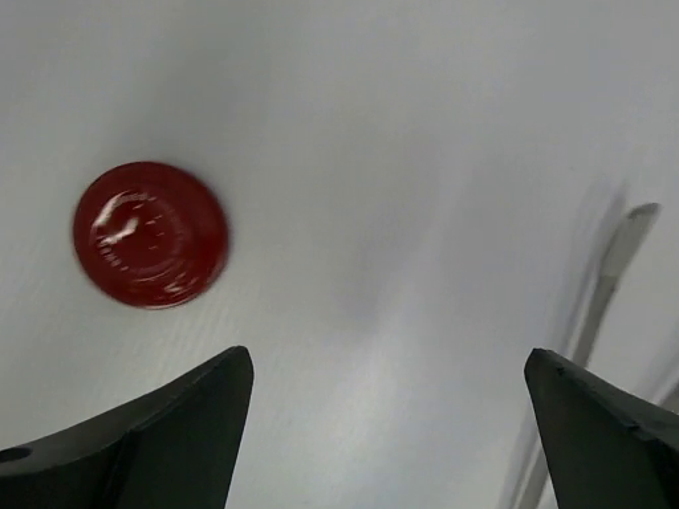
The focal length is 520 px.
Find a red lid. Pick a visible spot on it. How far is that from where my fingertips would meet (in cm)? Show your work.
Where the fingertips would meet: pixel (393, 365), depth ~ 14.9 cm
Red lid: pixel (149, 223), depth ~ 28.4 cm
Forward = object depth - fingertip depth = 28.4 - 14.9 = 13.5 cm
Right of the fingertips ~ -13.6 cm
Down from the fingertips ~ -6.0 cm
Total distance = sqrt(forward**2 + right**2 + down**2) = sqrt(13.5**2 + (-13.6)**2 + (-6.0)**2) = 20.1 cm
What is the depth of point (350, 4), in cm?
31.7
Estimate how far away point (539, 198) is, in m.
0.345
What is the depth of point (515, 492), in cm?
35.2
